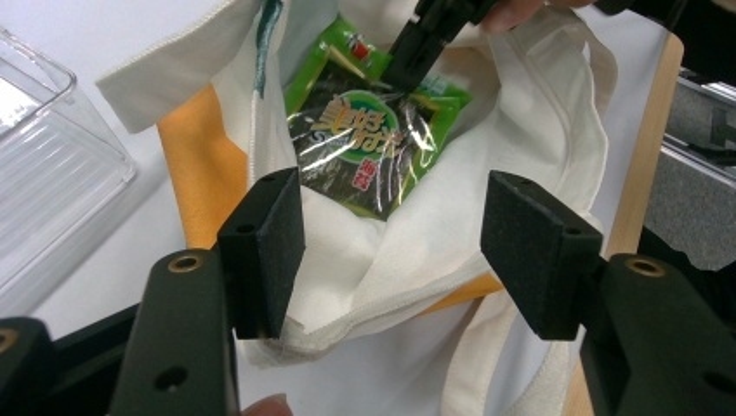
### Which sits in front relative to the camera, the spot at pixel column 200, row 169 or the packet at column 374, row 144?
the spot at pixel column 200, row 169

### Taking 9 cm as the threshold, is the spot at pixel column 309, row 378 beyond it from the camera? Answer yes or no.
yes

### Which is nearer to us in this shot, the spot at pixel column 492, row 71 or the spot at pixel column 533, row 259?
the spot at pixel column 533, row 259

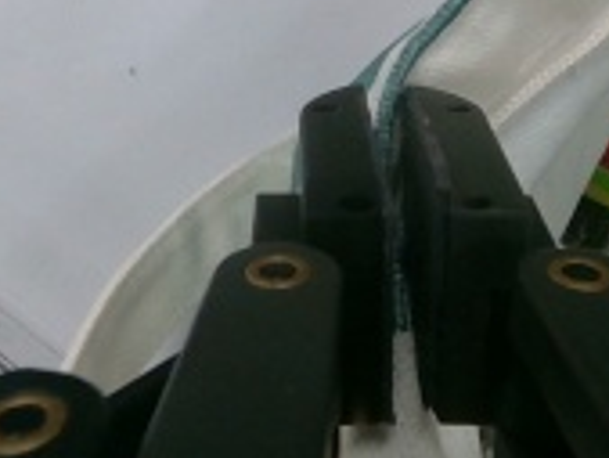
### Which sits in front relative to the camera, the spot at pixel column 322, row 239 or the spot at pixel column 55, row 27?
the spot at pixel column 322, row 239

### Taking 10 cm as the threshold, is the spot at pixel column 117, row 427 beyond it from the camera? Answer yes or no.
no

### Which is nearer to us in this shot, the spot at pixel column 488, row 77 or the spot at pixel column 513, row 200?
the spot at pixel column 513, row 200

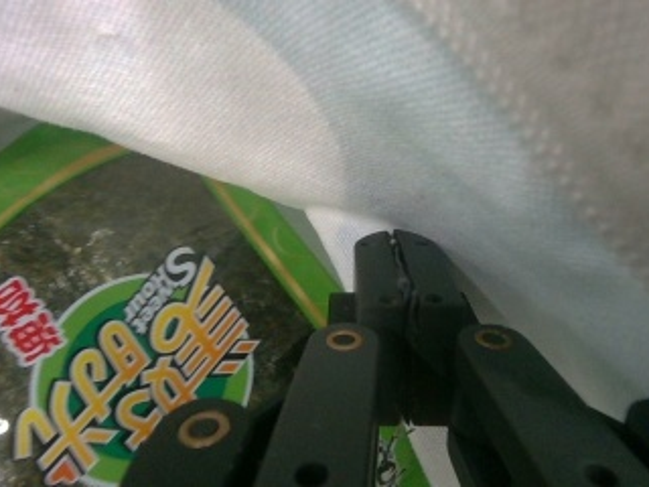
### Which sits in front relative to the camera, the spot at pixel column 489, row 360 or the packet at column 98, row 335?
the spot at pixel column 489, row 360

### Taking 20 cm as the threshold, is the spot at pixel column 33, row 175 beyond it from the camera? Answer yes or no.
no

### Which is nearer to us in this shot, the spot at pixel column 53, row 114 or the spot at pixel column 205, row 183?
the spot at pixel column 53, row 114

